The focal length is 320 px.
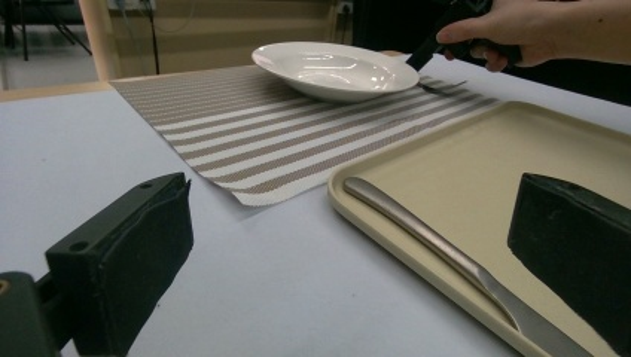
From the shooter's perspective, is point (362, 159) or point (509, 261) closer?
point (509, 261)

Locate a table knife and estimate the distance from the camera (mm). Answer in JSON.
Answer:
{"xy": [445, 249], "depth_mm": 188}

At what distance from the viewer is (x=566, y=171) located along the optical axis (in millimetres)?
303

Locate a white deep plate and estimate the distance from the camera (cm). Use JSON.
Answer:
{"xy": [328, 67], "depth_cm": 47.7}

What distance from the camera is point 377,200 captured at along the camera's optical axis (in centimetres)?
22.2

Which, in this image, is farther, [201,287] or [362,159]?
[362,159]

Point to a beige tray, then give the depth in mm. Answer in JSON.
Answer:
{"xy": [460, 162], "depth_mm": 292}

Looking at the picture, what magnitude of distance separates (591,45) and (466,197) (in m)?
0.27

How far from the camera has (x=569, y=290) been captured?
0.250 ft

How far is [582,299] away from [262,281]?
0.429ft

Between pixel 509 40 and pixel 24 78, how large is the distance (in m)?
2.79

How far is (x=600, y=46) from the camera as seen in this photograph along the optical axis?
0.35 meters

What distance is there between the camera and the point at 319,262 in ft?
0.59

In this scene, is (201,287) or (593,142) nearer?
(201,287)

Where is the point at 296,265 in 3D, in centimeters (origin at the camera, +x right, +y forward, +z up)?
(-1.0, 17.8, -4.8)

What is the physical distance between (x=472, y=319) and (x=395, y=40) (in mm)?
1519

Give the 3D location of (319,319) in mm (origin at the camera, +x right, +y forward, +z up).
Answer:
(2, 152, -66)

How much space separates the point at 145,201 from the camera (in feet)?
0.23

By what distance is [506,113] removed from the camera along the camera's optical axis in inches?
16.47

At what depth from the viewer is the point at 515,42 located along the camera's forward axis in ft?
1.27
